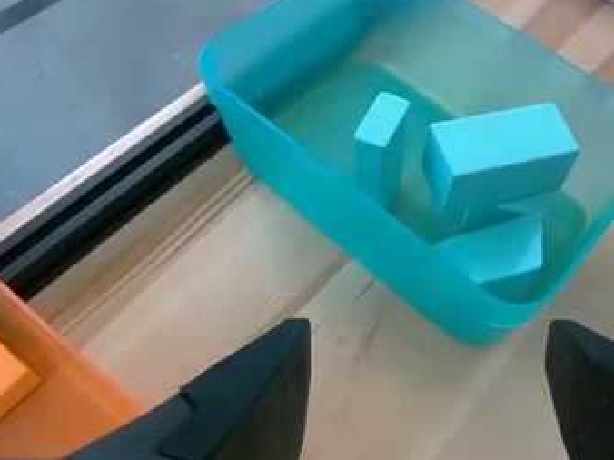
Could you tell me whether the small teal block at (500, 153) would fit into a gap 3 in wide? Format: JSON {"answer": true}
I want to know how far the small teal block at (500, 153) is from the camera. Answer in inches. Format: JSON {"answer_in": 9.8}
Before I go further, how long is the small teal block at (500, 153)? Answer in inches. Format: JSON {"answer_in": 2.6}
